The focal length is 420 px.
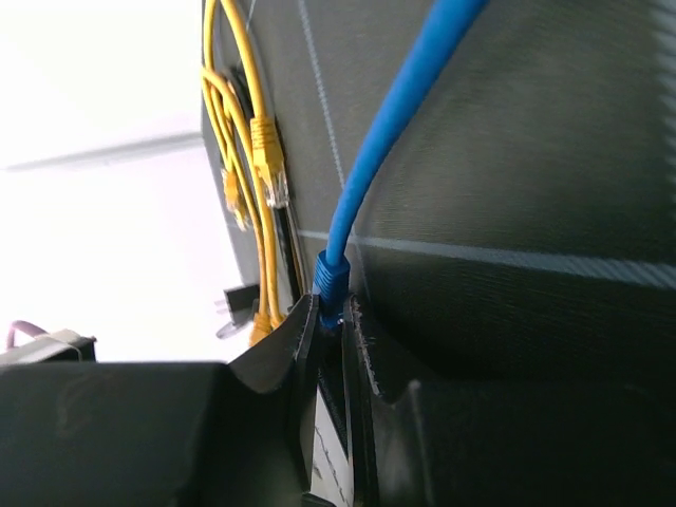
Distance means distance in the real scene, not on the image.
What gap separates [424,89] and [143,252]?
88.3cm

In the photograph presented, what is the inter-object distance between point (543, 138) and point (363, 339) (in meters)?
0.059

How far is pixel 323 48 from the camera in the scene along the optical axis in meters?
0.123

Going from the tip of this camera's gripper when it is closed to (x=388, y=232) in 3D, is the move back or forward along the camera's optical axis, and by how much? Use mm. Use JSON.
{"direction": "back", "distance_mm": 33}

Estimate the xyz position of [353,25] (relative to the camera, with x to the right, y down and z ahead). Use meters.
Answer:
(0.003, -0.057, 0.102)

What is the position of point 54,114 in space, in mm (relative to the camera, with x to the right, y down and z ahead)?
(-439, -213, 630)

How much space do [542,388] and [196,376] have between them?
0.028 m

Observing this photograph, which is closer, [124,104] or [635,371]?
[635,371]

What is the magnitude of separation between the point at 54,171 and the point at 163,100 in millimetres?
303

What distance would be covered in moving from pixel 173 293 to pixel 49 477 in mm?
911

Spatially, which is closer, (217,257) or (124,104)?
(124,104)

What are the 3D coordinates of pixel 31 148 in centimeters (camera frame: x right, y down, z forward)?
(-55.2, -18.7, 73.2)

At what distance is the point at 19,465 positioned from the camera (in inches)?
1.15

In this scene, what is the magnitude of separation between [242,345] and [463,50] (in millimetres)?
919

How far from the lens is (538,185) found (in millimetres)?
61

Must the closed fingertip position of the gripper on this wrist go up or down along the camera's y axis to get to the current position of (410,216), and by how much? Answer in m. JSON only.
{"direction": "up", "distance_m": 0.027}

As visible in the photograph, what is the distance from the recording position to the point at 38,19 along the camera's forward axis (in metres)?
0.453

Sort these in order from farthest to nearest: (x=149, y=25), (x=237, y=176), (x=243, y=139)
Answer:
1. (x=149, y=25)
2. (x=237, y=176)
3. (x=243, y=139)

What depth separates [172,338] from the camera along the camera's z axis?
2.887 feet

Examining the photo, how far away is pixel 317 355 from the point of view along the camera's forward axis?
0.117 meters

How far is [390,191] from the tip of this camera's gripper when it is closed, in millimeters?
56

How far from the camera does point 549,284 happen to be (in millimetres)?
64

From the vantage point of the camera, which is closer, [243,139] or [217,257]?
[243,139]

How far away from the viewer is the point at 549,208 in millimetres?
61

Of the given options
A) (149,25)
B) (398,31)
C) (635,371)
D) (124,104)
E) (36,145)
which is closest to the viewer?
(635,371)

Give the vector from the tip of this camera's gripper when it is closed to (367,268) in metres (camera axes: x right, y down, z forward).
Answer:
(0.012, -0.013, -0.010)

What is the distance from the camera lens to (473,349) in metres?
0.090
